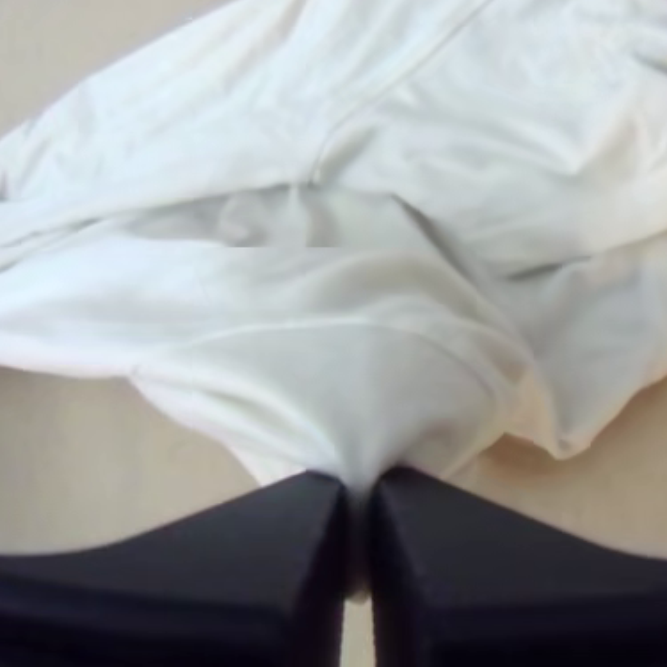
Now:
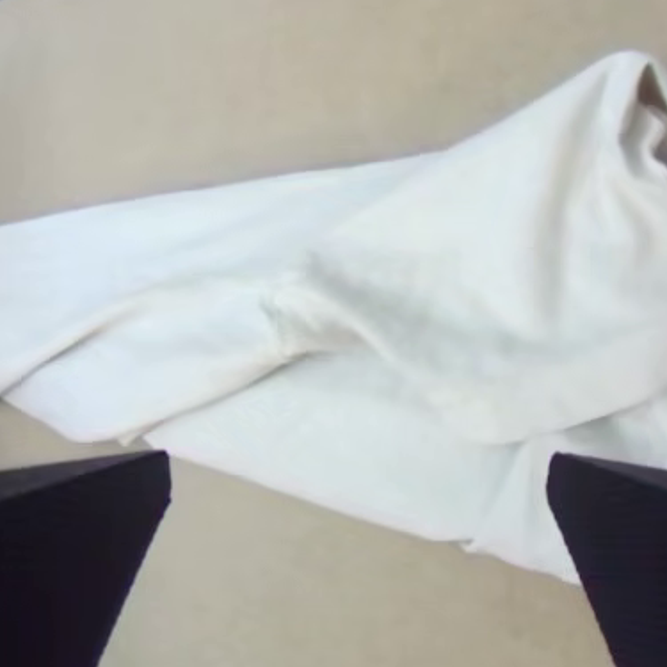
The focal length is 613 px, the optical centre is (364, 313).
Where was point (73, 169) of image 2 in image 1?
[104, 40]
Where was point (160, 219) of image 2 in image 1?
[167, 46]
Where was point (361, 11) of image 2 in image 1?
out of view
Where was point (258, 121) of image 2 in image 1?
out of view
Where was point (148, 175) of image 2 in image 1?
[159, 22]
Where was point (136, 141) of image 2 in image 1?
[150, 3]
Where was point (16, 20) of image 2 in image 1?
out of view
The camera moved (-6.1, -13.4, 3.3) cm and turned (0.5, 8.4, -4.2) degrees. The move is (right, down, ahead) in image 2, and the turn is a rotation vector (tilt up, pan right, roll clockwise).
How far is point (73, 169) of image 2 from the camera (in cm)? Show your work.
Match in image 1: (104, 40)
Lens distortion: too large to triangulate
Estimated depth ~ 34.3 cm
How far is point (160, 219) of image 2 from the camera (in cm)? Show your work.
Match in image 1: (167, 46)
Lens distortion: too large to triangulate
Estimated depth ~ 30.6 cm
